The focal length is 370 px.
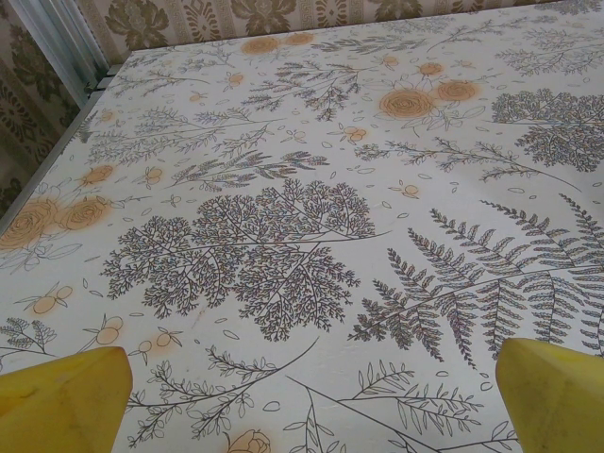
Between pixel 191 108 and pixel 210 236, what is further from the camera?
pixel 191 108

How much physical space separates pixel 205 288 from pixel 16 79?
12.95 inches

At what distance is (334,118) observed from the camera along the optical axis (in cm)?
27.8

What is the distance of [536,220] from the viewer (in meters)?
0.196

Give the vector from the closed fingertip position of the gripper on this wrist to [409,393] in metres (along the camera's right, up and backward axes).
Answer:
(0.041, -0.033, -0.055)

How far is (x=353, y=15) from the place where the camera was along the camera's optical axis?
39.2cm

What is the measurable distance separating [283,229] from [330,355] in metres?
0.078

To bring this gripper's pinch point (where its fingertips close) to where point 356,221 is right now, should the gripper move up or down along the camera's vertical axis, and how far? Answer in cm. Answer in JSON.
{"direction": "up", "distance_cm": 3.8}

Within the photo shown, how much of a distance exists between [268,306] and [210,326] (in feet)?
0.096

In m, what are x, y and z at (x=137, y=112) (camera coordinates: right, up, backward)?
(-0.147, 0.100, -0.320)

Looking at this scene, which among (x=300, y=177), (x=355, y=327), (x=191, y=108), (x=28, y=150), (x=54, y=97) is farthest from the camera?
(x=54, y=97)

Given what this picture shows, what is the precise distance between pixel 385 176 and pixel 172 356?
6.20 inches

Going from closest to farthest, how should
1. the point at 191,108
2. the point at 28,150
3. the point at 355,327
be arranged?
the point at 355,327, the point at 191,108, the point at 28,150

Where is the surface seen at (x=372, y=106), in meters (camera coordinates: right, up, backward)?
(0.052, 0.093, -0.283)

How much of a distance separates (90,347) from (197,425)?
71 mm

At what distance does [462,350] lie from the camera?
157 mm

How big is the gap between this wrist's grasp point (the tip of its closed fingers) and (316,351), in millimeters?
74

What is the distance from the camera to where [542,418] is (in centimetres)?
7.7

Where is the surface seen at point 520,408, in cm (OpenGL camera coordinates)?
(5.0, -4.2, -8.5)

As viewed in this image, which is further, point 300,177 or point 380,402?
point 300,177

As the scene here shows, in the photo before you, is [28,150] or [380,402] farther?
[28,150]

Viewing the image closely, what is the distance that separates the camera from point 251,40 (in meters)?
0.389

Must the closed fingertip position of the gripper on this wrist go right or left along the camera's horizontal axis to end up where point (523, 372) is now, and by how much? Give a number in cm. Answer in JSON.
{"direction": "right", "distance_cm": 4.8}

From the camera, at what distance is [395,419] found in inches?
5.64

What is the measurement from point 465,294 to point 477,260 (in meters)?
0.022

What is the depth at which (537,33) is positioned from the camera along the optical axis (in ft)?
1.068

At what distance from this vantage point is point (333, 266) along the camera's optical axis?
0.193 m
